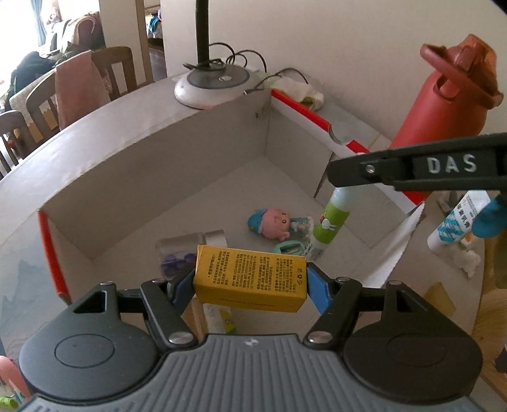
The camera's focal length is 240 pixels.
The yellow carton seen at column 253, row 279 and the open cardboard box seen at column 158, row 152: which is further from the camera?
the open cardboard box
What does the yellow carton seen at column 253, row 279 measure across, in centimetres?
3.5 centimetres
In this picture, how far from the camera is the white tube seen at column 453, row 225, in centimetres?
22.2 centimetres
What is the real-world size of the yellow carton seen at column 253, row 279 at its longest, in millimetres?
63 millimetres
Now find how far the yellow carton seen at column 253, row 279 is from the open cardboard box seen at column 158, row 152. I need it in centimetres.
15.3 centimetres
